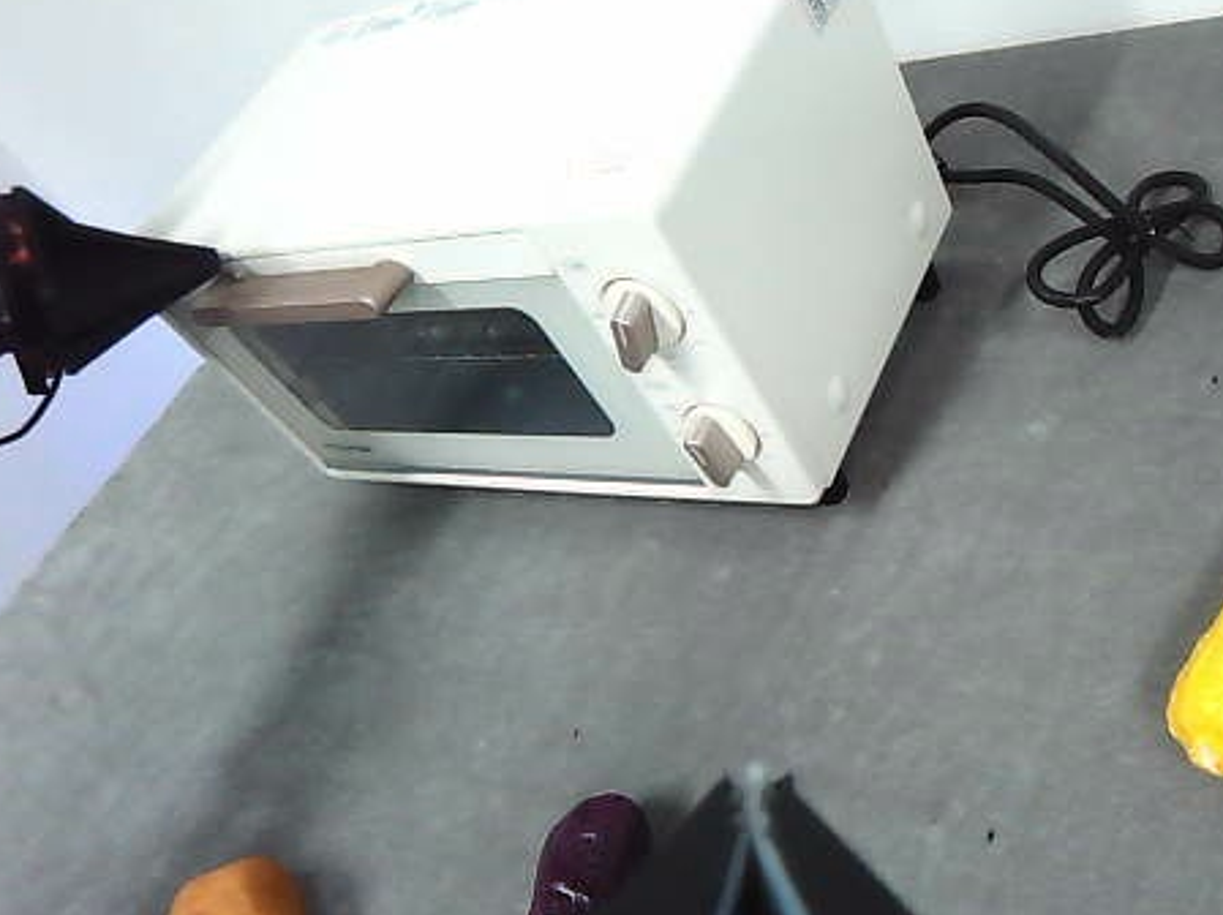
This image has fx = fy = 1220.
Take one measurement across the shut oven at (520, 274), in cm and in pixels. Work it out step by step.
True size ≈ 40.6 cm
Edge pixels: (208, 353), (935, 171)
Apparent size = sqrt((935 - 208)^2 + (353 - 171)^2) = 749 px
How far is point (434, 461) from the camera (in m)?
0.694
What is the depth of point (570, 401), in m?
0.572
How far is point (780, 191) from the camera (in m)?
0.511
